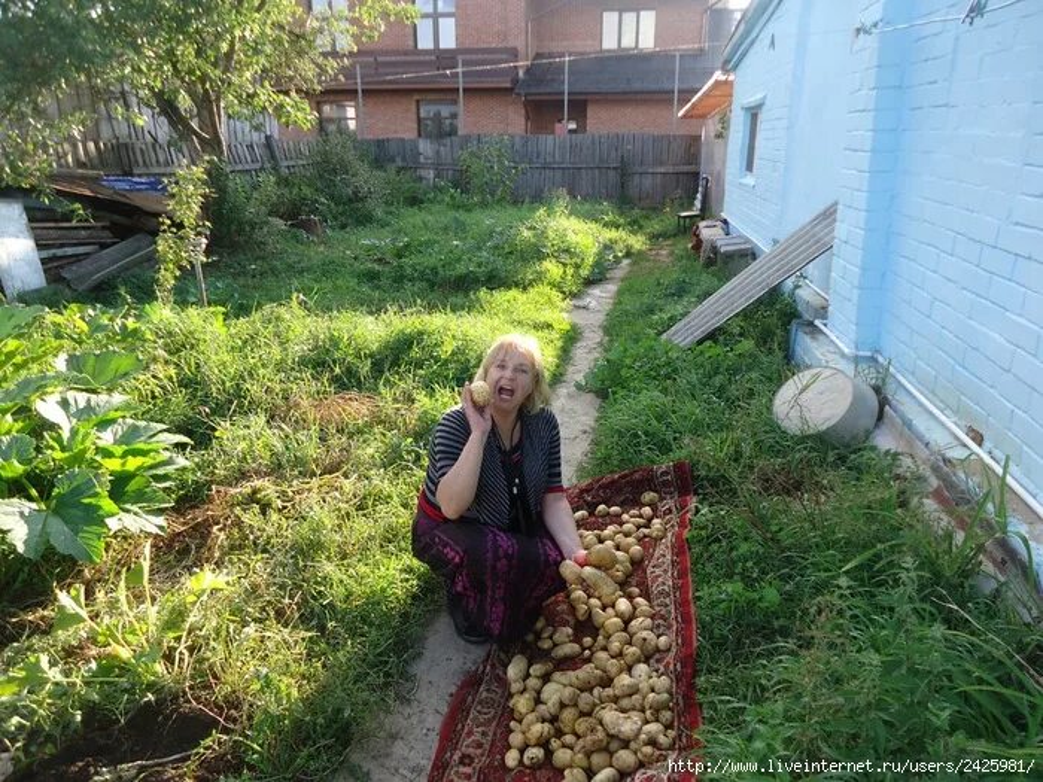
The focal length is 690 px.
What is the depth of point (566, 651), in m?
2.670
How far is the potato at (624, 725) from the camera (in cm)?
224.2
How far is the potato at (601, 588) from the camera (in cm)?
278.5
